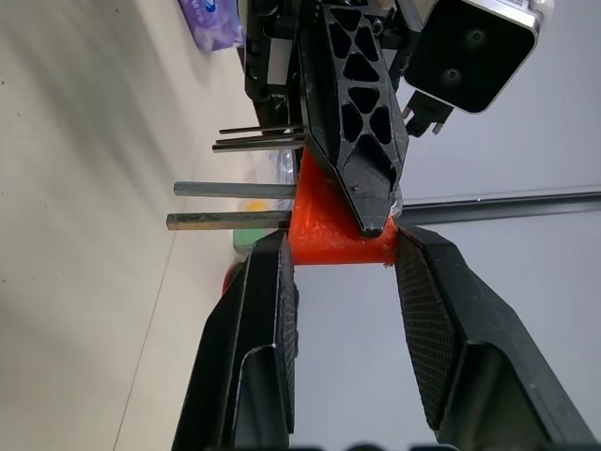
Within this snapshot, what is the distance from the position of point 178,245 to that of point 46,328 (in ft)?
0.592

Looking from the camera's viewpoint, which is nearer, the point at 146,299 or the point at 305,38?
the point at 305,38

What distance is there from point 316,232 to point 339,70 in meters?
0.049

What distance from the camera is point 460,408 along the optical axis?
0.064 metres

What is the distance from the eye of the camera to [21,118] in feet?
0.712

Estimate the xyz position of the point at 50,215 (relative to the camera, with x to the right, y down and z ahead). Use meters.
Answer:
(-0.156, -0.006, 0.233)

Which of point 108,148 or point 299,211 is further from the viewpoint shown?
point 108,148

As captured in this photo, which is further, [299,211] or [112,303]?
[112,303]

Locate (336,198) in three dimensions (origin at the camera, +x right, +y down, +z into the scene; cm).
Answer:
(1.1, -0.7, 10.2)

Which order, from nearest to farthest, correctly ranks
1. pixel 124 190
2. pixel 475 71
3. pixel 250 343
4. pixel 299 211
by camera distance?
pixel 250 343 < pixel 299 211 < pixel 475 71 < pixel 124 190

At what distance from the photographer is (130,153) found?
0.316 metres

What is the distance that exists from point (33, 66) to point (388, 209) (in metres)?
0.247

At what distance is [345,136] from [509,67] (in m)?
0.092

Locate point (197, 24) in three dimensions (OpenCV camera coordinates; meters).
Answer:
(-0.122, -0.249, 0.456)

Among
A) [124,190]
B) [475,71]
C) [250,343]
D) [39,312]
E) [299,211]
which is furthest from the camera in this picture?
[124,190]

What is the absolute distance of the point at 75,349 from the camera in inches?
9.68

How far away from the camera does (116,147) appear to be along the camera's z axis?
0.300 meters

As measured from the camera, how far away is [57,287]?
23.5cm

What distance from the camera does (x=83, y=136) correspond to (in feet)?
0.870

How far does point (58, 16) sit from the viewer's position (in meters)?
0.253

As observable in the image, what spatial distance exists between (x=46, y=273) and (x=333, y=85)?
0.217 metres

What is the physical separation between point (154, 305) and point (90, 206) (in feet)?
0.392

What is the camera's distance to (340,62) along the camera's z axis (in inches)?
4.32
